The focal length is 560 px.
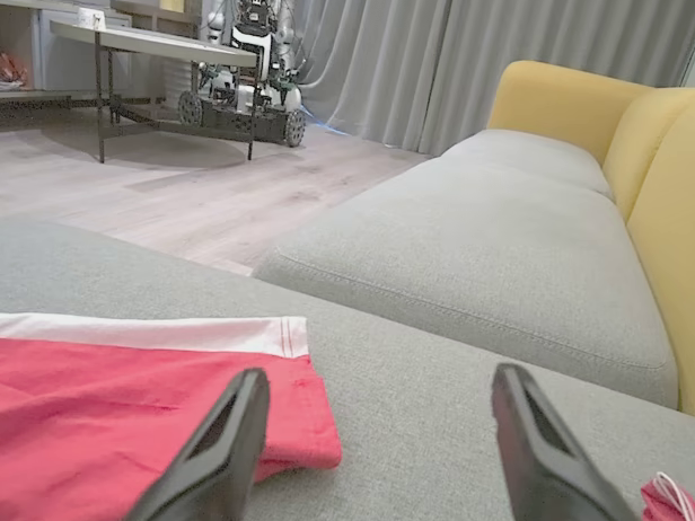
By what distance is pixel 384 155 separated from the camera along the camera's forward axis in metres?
3.217

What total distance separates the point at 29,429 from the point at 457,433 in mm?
238

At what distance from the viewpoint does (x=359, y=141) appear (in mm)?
3492

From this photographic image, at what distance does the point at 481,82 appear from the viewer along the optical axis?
3.389 metres

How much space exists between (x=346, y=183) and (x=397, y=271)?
179.8 centimetres

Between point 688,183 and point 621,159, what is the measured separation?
3.223 ft

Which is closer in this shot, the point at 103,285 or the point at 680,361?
the point at 103,285

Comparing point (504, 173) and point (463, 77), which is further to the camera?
point (463, 77)

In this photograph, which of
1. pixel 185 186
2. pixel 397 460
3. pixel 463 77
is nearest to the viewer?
pixel 397 460

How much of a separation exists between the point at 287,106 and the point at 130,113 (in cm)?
80.2

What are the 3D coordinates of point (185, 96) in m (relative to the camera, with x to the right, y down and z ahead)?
(-0.804, -0.815, 2.849)

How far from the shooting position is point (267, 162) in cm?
255.6

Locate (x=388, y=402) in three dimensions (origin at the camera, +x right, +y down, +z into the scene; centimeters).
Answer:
(2.8, 9.5, 36.9)

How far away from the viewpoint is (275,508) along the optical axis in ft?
0.893

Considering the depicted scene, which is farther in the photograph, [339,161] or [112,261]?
[339,161]

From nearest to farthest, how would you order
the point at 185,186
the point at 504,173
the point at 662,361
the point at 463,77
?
the point at 662,361, the point at 504,173, the point at 185,186, the point at 463,77

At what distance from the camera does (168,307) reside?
17.54 inches

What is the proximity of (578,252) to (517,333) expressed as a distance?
0.293m

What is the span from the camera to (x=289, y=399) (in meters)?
0.321

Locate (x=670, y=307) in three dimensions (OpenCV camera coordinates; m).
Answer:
(0.473, 0.068, 0.794)

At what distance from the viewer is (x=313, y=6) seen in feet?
11.927

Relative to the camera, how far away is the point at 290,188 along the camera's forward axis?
87.91 inches

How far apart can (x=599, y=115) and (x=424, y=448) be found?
244.3 cm
